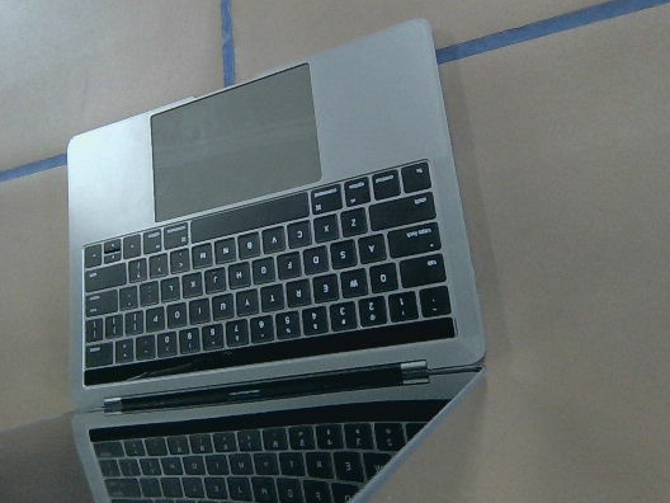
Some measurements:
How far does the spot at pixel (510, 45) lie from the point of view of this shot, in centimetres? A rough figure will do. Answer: Approx. 35 cm.
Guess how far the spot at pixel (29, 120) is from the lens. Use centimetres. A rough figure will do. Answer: Approx. 52 cm.
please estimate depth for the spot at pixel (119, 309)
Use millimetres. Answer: Approx. 430 mm.
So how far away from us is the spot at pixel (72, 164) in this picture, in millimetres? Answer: Approx. 471 mm.
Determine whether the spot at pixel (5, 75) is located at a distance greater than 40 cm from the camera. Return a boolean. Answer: True
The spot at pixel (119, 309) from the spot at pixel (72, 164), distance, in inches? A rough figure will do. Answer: Approx. 5 in.
